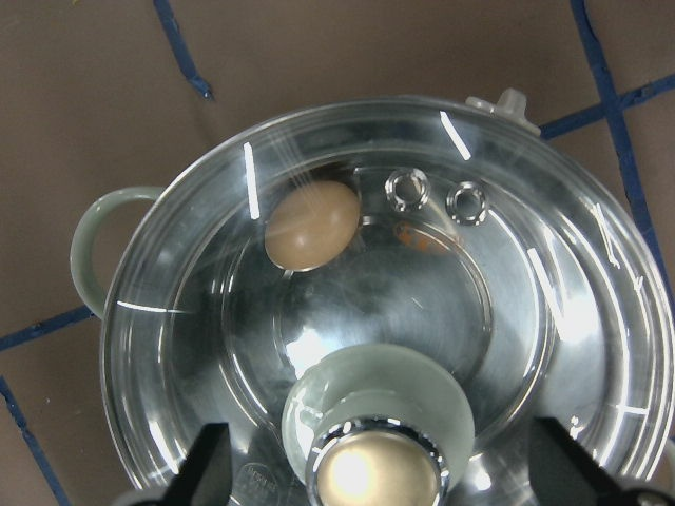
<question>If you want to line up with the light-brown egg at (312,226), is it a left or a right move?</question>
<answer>That's left.</answer>
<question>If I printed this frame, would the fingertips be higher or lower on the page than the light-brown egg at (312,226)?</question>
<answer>The fingertips are lower in the frame.</answer>
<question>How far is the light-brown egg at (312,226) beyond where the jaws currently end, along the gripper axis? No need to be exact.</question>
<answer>4 in forward.</answer>
